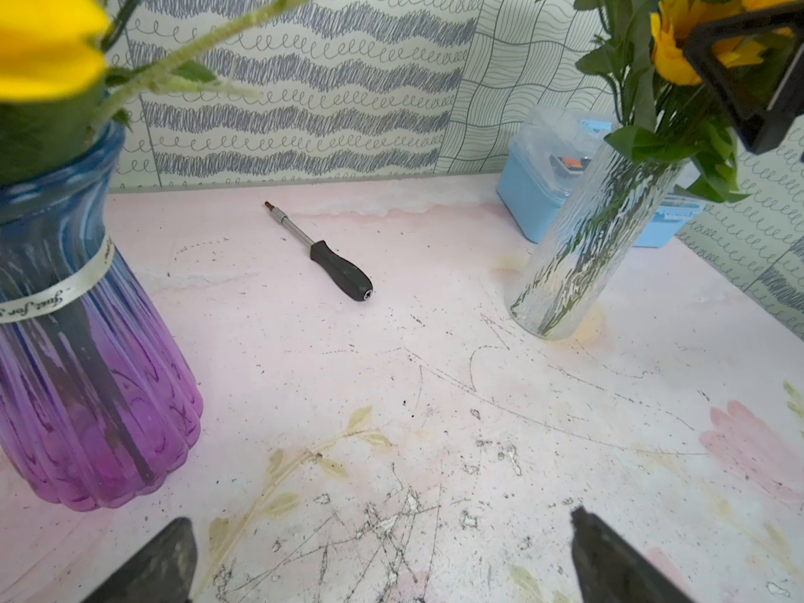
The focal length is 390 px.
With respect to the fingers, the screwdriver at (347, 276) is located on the left.
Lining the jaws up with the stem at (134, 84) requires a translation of 81 mm to the left and 93 mm up.
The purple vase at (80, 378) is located 170 mm from the end effector's fingertips.
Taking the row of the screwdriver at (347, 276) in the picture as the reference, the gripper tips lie below it.
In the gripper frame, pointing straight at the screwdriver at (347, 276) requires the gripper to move down.
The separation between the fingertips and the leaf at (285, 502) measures 210 mm.
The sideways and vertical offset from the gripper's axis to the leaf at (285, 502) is 70 mm to the left and 148 mm down.
